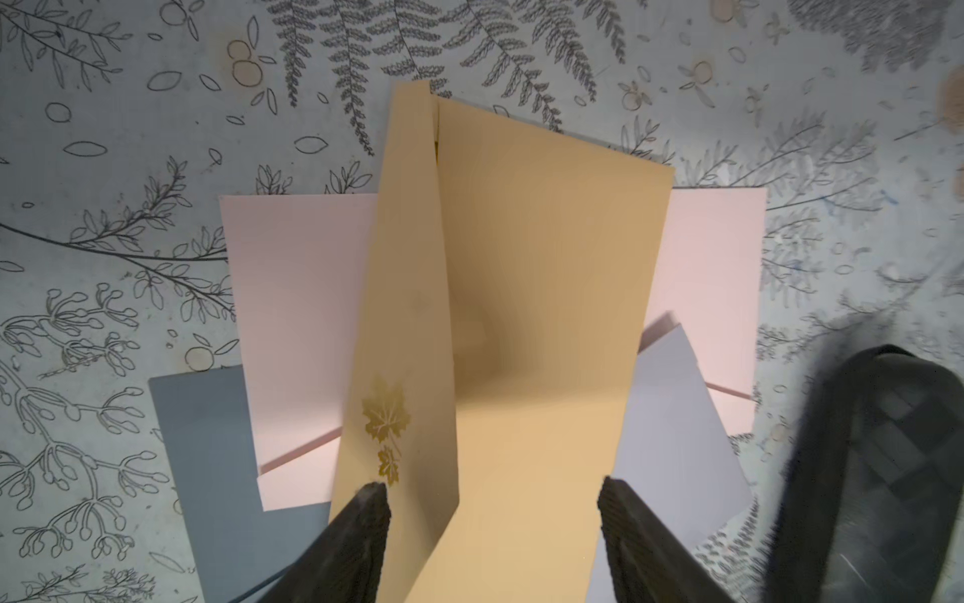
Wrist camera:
Which side of the pink envelope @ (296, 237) do I put my fingers on to slide it closer to the gripper, left or right, in the camera view?
left
Which side of the image, left or right, is nearer to the pink envelope?
left
